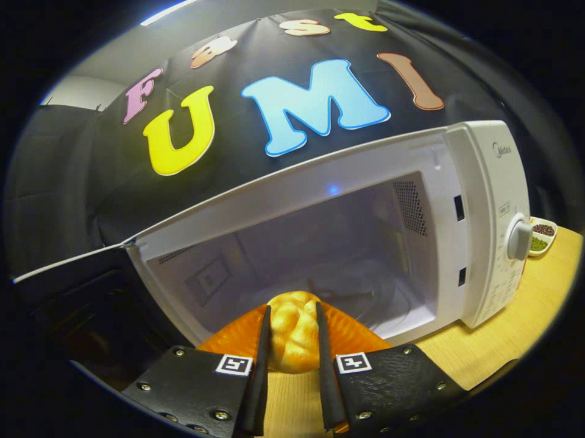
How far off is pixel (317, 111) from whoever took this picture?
Roughly 44.1 centimeters

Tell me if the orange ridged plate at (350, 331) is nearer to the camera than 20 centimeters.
Yes

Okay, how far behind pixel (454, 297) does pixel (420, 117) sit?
Roughly 25.9 centimeters

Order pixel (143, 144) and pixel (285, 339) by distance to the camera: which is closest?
Pixel (285, 339)

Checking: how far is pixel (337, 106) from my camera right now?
Roughly 43.0 centimeters

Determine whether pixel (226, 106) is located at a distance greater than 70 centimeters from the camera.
No

